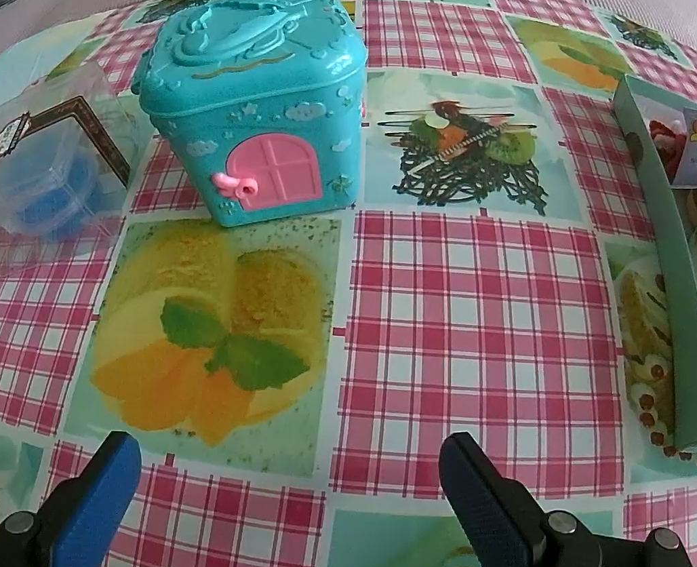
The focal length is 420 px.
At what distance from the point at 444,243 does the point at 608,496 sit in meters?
0.131

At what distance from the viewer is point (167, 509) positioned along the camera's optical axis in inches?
5.07

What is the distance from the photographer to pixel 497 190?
0.198 metres

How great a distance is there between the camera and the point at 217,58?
0.119 meters

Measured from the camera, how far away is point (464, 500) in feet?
0.293

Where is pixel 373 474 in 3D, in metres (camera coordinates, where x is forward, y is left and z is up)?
(0.137, -0.011, -0.067)

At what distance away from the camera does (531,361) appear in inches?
6.19

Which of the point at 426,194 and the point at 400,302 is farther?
the point at 426,194

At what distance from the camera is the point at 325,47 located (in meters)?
0.121

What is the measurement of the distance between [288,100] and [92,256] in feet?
0.467

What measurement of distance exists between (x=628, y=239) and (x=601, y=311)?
0.052 meters

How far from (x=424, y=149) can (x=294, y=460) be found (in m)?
0.165

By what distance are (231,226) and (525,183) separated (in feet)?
0.496

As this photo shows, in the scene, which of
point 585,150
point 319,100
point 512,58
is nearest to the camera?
point 319,100

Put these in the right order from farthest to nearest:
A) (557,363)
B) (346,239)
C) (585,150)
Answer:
(585,150), (346,239), (557,363)

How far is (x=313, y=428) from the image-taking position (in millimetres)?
146

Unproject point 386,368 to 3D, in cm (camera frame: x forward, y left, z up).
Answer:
(15.7, -1.5, -3.2)

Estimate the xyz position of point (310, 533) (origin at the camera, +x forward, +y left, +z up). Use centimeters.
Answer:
(12.6, 1.1, -8.7)

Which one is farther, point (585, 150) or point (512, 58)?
point (512, 58)

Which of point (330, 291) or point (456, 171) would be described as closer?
point (330, 291)

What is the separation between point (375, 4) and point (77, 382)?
0.357 meters

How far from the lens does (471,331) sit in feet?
0.539

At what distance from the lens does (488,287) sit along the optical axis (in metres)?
0.173
